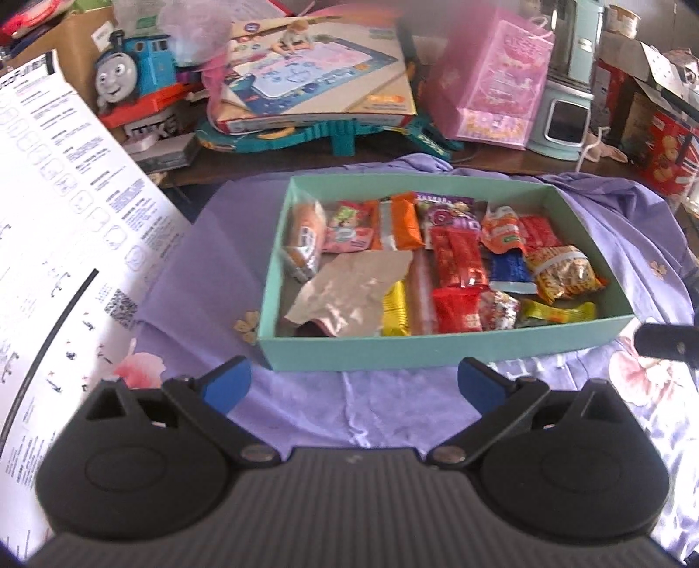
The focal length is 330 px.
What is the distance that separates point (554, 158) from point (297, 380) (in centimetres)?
67.7

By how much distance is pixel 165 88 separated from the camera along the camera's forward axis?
0.425m

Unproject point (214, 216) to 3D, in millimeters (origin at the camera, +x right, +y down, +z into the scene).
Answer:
(-202, -95, 439)

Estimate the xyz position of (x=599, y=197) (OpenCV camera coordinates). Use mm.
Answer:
(475, -163, 477)

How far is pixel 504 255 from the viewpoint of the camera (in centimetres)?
34.4

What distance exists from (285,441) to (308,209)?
24.7cm

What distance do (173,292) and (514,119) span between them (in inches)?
25.34

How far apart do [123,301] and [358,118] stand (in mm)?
446

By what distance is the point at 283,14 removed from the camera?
0.528 m

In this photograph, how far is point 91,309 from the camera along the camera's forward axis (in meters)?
0.320

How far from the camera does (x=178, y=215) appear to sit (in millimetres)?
519

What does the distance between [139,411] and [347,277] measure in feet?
0.853

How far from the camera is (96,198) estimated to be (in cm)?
36.8

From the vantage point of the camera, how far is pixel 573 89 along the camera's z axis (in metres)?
0.456

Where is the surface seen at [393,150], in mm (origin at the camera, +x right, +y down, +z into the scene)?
(71, -229, 531)

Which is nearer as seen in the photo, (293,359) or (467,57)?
(293,359)

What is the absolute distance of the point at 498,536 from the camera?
3.6cm

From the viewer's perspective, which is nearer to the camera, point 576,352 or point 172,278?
point 576,352

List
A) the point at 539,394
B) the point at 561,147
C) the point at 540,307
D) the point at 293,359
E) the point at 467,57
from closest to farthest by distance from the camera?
the point at 539,394 → the point at 293,359 → the point at 540,307 → the point at 467,57 → the point at 561,147

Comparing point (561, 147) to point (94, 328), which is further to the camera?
point (561, 147)

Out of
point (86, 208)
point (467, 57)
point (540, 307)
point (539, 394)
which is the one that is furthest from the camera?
point (467, 57)

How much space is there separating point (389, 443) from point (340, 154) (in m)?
0.456

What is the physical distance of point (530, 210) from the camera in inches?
17.00
